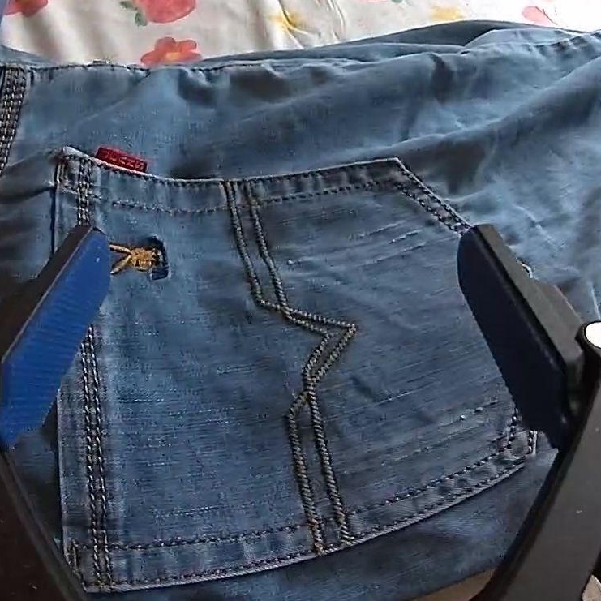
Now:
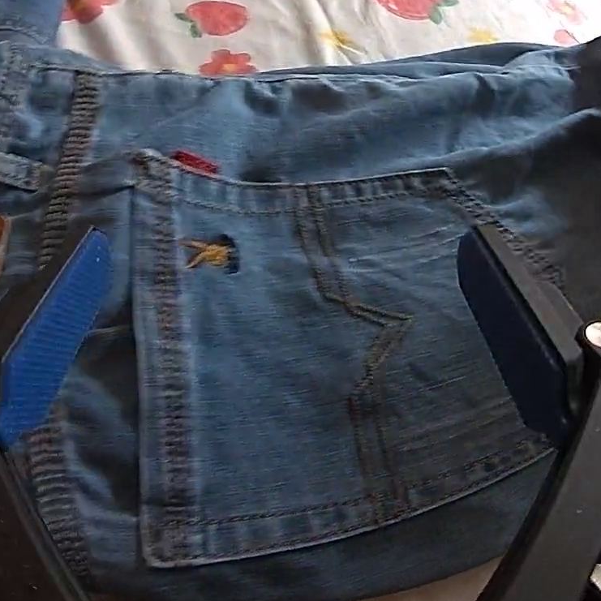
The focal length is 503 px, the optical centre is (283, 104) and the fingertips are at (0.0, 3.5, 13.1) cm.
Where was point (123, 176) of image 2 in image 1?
[44, 176]
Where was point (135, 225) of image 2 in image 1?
[55, 228]
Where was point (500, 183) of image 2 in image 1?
[458, 173]
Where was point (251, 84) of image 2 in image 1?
[186, 73]
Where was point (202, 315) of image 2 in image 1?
[124, 326]
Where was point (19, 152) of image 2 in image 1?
out of view
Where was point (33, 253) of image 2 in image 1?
out of view
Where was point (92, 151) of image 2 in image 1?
[16, 150]
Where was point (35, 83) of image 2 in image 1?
out of view
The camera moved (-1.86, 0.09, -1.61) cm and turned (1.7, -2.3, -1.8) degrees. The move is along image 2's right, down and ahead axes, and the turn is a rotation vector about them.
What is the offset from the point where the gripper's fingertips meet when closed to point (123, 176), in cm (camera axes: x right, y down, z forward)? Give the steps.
In image 1: (44, 176)
Lens distortion: too large to triangulate
Estimated depth ≈ 17.6 cm
Right of the camera ≈ -5.9 cm
Down from the camera ≈ 2.6 cm
Offset = (right, down, depth) - fingertips = (-5.9, 2.6, 17.6) - (0.0, 3.5, 13.1) = (-5.9, -0.9, 4.5) cm
Is that point where the fingertips would close? no
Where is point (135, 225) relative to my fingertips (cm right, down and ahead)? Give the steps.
In image 1: (55, 228)
Lens distortion: too large to triangulate
Estimated depth ≈ 16.7 cm
Right of the camera ≈ -5.2 cm
Down from the camera ≈ 4.2 cm
Offset = (right, down, depth) - fingertips = (-5.2, 4.2, 16.7) - (0.0, 3.5, 13.1) = (-5.2, 0.7, 3.6) cm
Is that point where the fingertips would close? no
